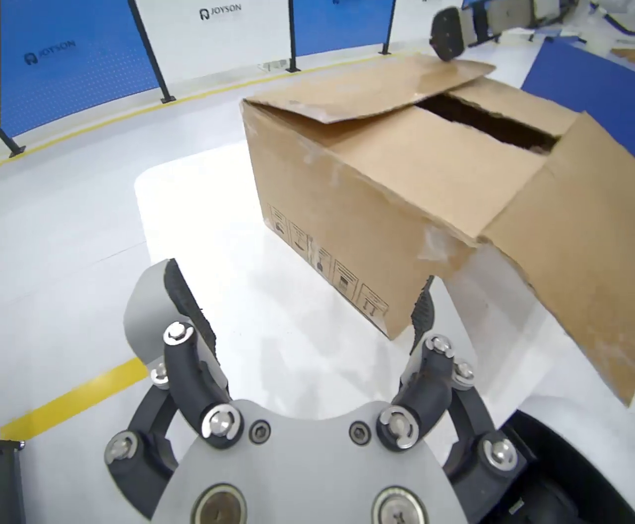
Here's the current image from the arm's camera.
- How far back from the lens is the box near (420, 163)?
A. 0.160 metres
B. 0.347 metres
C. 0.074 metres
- A
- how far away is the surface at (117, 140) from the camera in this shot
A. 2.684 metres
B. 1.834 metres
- B
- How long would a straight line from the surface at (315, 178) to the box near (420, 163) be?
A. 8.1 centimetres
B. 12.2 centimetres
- A
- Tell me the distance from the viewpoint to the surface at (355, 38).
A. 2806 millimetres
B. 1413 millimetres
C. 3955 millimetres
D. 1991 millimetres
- A
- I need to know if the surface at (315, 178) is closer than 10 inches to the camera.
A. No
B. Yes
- B
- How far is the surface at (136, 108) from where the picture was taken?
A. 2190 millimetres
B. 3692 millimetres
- A
